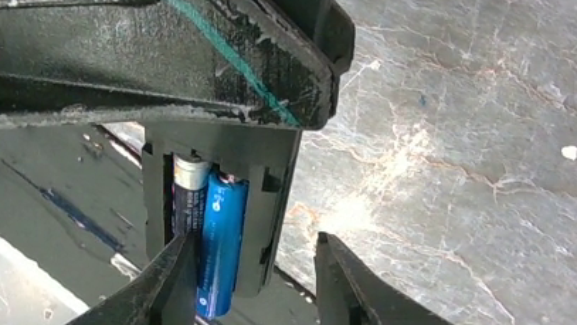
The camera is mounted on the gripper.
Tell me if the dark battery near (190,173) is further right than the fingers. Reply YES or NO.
NO
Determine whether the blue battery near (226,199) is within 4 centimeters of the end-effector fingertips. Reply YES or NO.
YES
